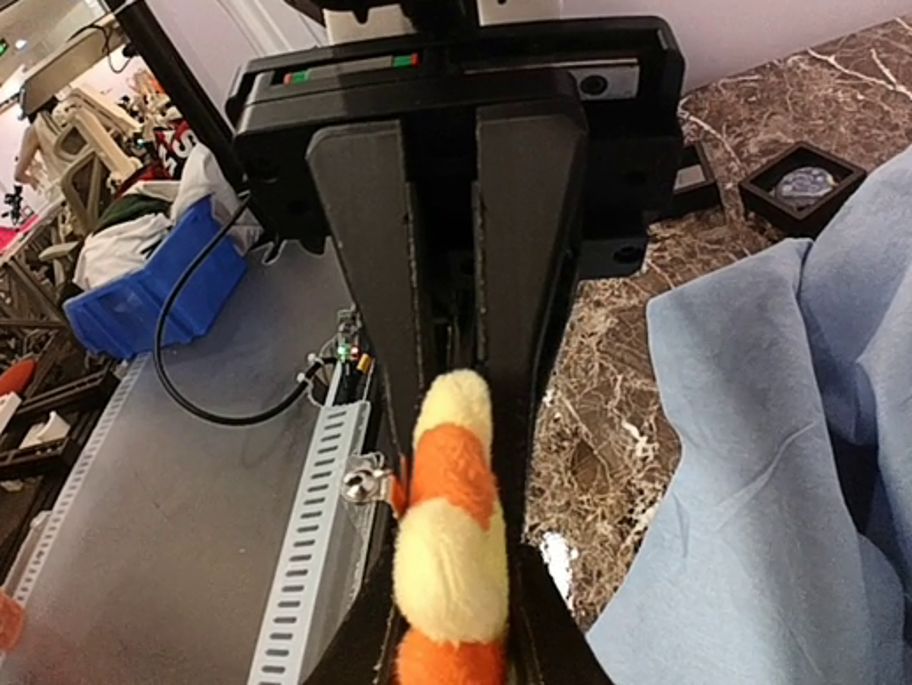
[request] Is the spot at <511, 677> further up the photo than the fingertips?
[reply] no
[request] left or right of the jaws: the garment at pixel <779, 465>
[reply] right
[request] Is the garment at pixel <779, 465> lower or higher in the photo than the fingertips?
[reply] higher
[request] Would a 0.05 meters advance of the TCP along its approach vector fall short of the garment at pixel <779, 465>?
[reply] yes
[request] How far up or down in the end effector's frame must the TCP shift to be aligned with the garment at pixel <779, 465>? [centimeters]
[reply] 5.6 centimeters down
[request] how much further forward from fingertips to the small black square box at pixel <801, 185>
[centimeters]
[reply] 29.7 centimeters
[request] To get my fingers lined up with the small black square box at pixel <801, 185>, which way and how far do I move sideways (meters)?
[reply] 0.236 meters right
